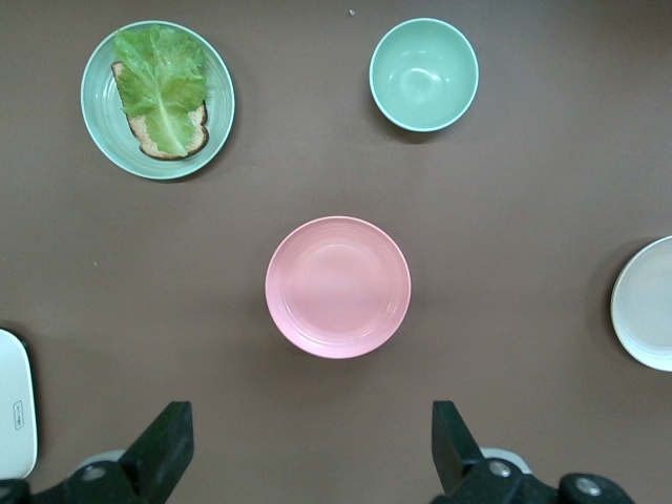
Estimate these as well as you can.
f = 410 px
Q1. Would the pink plate make it through a 27 cm-wide passage? Reply YES or NO.
A1. YES

Q2. How far away from the viewer does the green bowl at x=423, y=70 sit, in cm? Leave out the unit.
A2. 52.6

Q3. Estimate the distance from the camera to the pink plate. [cm] Leave out the unit.
A3. 57.5

